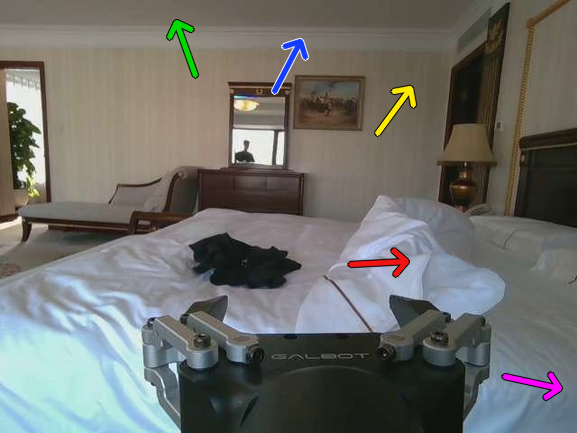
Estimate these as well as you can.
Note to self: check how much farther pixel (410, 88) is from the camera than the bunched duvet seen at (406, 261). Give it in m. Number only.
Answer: 3.39
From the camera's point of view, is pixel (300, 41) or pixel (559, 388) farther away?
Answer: pixel (300, 41)
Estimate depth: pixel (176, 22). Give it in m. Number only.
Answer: 3.88
